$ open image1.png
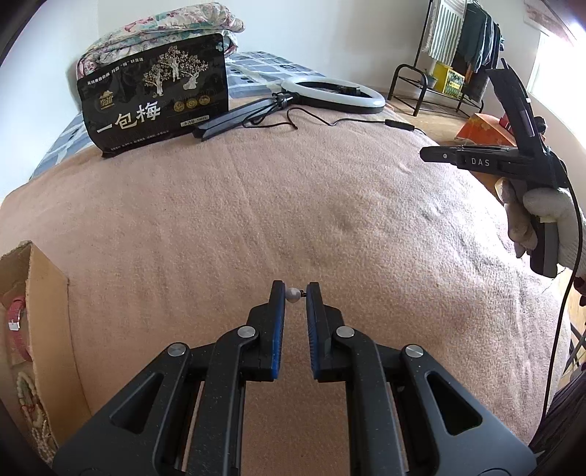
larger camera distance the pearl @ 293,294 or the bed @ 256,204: bed
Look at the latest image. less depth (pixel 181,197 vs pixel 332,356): pixel 332,356
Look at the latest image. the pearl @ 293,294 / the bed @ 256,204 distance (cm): 11.4
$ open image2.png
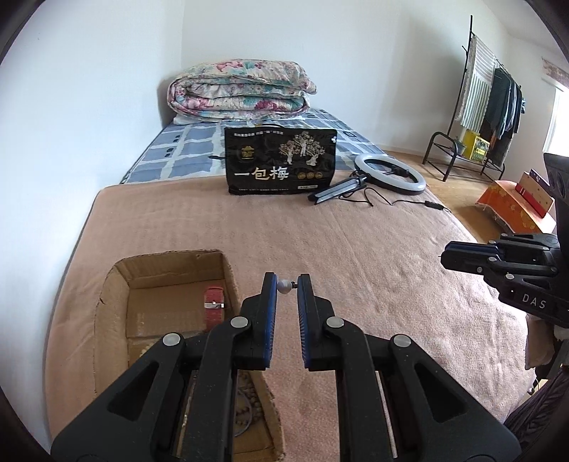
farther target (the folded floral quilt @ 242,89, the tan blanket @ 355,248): folded floral quilt
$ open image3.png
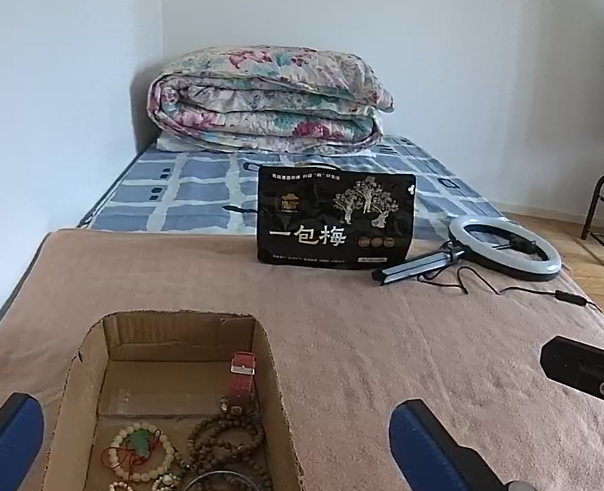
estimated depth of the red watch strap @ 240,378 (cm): 33.8
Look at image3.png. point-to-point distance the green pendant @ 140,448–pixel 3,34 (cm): 54.8
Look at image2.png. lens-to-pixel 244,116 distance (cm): 98.4
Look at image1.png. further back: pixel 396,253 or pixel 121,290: pixel 396,253
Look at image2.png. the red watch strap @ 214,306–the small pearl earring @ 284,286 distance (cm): 11.6
